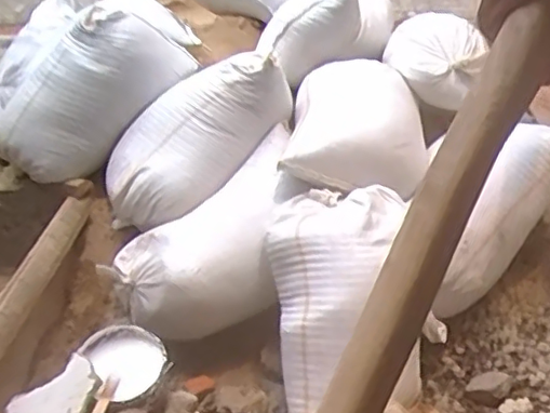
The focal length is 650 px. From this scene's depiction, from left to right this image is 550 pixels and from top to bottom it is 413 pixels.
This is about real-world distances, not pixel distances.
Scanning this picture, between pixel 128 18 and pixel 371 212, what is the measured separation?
0.73m

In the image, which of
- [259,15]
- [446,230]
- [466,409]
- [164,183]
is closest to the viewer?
[446,230]

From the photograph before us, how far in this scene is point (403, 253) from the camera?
41.1cm

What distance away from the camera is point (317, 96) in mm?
1565

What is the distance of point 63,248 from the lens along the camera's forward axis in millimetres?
1454

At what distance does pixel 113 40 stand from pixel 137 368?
28.44 inches

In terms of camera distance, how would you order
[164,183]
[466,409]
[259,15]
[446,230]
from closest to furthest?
[446,230]
[466,409]
[164,183]
[259,15]

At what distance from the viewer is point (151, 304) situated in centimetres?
133.7

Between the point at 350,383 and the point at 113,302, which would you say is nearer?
the point at 350,383

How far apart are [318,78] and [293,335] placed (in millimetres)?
690

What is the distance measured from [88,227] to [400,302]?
1245 millimetres

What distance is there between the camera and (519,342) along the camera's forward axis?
1.47 m

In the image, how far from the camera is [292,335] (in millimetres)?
1223

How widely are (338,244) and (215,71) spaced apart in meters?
0.59

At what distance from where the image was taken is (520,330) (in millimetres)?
1493

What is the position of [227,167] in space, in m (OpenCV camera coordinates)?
(-0.114, -0.094, 1.563)

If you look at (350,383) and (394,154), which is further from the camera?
(394,154)

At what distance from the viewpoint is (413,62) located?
5.623 feet

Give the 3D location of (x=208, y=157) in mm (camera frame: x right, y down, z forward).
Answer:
(-157, -115, 1531)

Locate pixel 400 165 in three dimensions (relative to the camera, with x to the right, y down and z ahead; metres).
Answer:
(0.281, -0.091, 1.471)

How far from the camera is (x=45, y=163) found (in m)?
1.44

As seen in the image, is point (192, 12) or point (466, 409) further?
point (192, 12)

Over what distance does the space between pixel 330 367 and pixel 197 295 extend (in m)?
0.33
